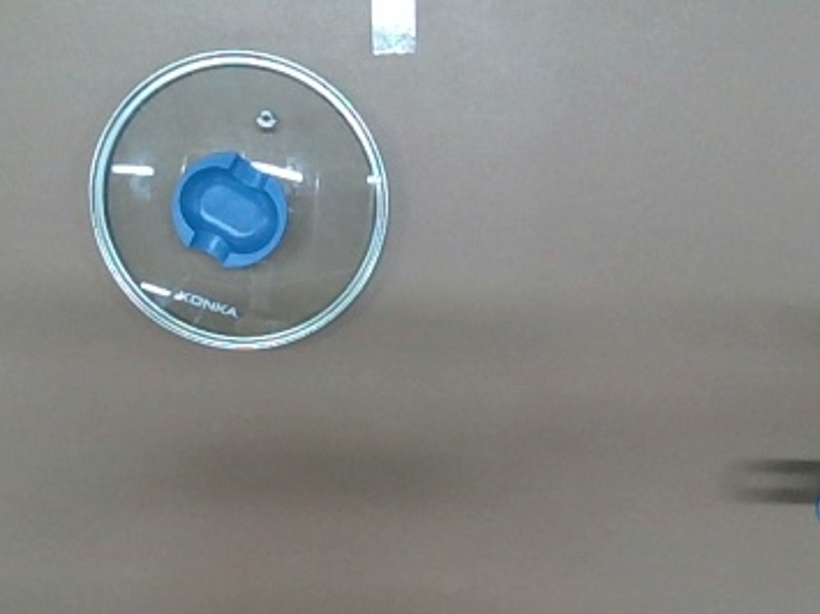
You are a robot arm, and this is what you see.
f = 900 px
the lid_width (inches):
6.8
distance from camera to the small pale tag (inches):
19.9
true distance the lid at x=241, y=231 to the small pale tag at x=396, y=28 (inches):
5.9
